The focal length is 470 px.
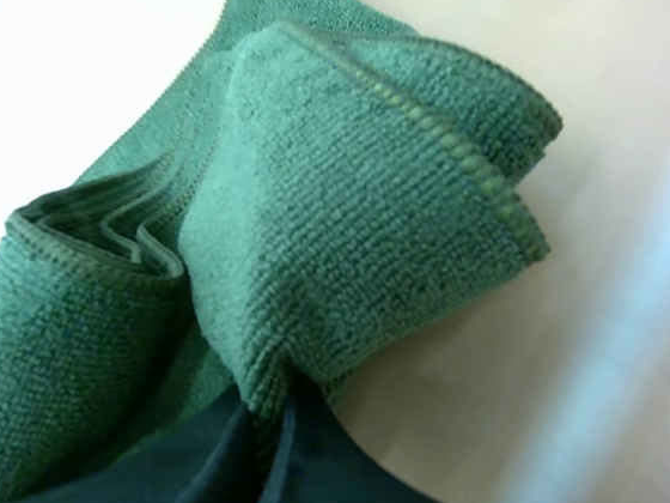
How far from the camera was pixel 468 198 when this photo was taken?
0.087m

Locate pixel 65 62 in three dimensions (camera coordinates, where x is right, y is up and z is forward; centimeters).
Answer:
(-20.6, 14.4, 35.4)

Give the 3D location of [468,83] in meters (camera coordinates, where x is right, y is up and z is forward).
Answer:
(0.027, 0.033, 0.093)

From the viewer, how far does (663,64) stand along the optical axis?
135 mm

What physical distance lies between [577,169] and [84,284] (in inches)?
5.42

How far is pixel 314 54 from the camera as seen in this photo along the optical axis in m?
0.105

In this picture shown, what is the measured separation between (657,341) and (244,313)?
99 millimetres

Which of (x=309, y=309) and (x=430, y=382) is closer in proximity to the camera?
(x=309, y=309)

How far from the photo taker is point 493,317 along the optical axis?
133 millimetres

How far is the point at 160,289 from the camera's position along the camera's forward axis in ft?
0.403

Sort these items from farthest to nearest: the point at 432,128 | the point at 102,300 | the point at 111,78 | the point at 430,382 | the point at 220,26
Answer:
the point at 111,78 → the point at 220,26 → the point at 430,382 → the point at 102,300 → the point at 432,128

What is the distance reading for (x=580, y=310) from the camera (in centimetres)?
12.3

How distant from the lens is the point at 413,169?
0.289 ft

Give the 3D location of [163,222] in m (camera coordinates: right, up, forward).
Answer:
(-0.062, 0.011, 0.167)

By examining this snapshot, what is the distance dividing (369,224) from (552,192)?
76mm

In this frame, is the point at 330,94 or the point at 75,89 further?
the point at 75,89

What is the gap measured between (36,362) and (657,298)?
6.09 inches

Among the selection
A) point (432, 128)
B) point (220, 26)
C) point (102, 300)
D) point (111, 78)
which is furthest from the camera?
point (111, 78)

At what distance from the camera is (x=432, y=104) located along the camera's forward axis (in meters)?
0.094

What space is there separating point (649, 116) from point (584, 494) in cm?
10.3

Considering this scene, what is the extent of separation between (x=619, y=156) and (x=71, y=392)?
0.162 m

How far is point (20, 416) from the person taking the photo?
11.3 centimetres

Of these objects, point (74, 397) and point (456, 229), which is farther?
point (74, 397)
